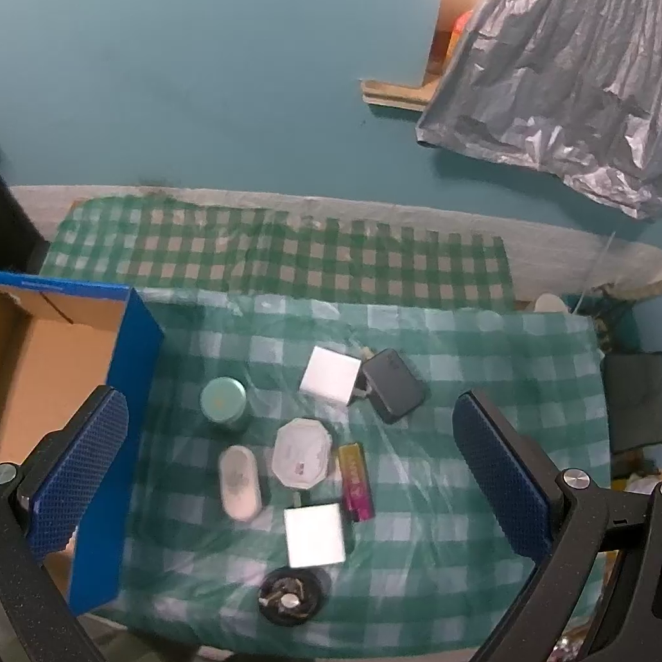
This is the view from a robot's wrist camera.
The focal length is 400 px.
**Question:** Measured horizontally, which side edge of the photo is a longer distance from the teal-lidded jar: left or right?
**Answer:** Right

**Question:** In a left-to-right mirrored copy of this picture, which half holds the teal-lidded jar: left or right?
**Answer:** Right

